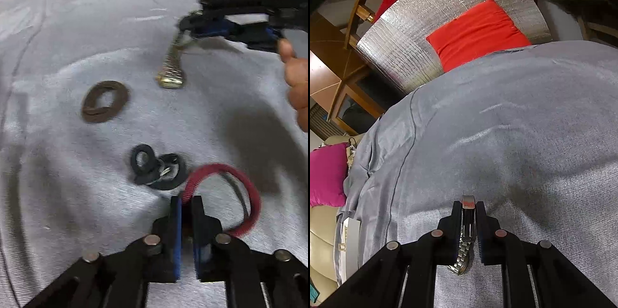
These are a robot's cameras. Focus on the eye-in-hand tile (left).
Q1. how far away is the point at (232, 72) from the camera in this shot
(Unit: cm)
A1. 20.1

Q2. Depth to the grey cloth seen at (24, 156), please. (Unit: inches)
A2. 5.7

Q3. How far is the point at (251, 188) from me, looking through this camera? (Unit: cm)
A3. 12.6

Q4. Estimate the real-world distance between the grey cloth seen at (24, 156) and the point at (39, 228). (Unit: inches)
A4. 2.6

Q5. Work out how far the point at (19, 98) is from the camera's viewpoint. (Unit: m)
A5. 0.183

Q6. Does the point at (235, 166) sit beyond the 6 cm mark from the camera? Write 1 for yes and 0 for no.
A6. 1

